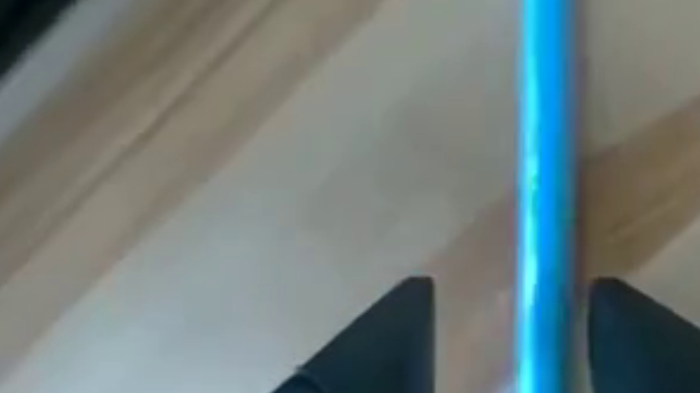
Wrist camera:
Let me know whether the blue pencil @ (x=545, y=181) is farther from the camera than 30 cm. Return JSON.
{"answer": false}

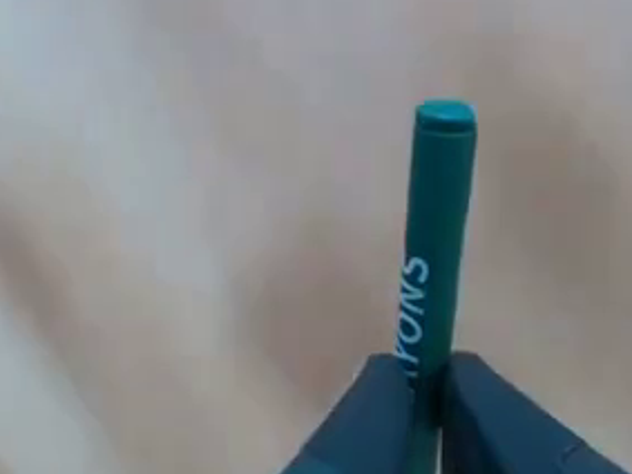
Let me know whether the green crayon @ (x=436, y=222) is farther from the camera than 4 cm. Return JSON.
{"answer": true}

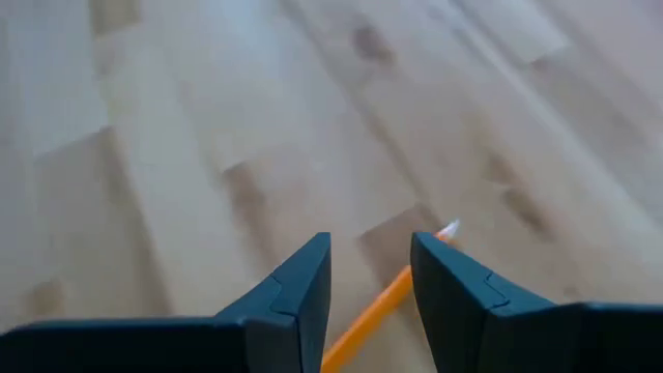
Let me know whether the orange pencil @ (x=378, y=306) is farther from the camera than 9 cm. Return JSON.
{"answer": true}

